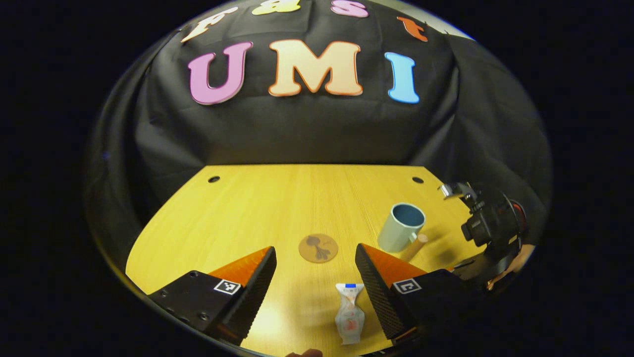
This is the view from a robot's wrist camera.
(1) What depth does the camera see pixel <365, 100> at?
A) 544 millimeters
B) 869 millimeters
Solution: A) 544 millimeters
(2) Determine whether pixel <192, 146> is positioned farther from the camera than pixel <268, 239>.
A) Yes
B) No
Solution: A) Yes
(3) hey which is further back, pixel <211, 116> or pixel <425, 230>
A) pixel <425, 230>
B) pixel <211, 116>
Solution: B) pixel <211, 116>
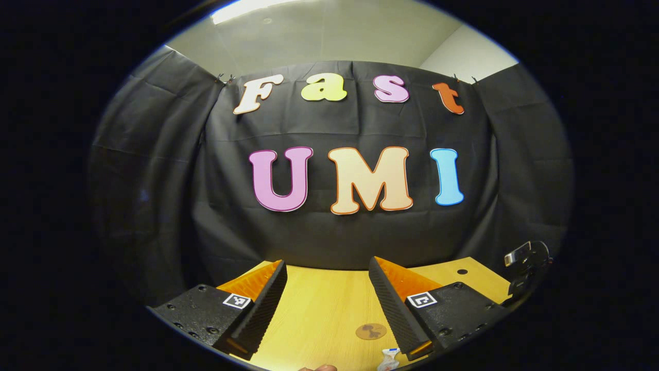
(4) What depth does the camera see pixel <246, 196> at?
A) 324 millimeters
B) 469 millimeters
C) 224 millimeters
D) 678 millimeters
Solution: D) 678 millimeters
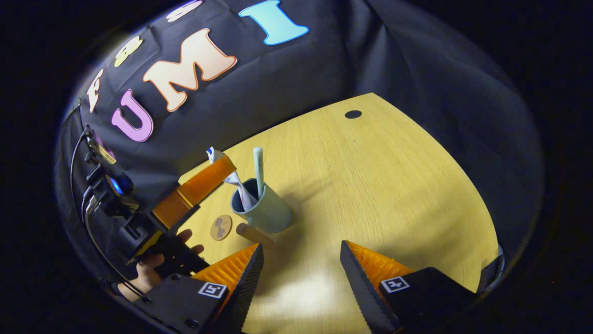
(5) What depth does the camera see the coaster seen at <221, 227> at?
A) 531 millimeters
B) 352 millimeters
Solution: B) 352 millimeters
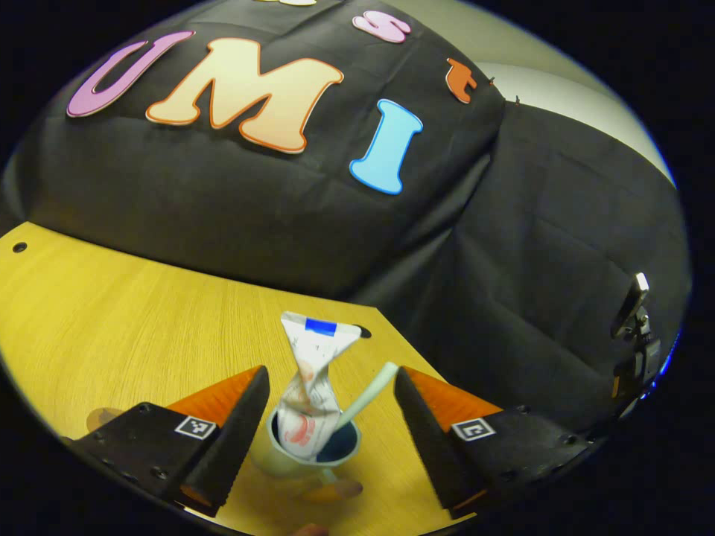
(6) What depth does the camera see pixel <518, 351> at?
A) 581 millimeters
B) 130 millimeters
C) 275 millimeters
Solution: A) 581 millimeters
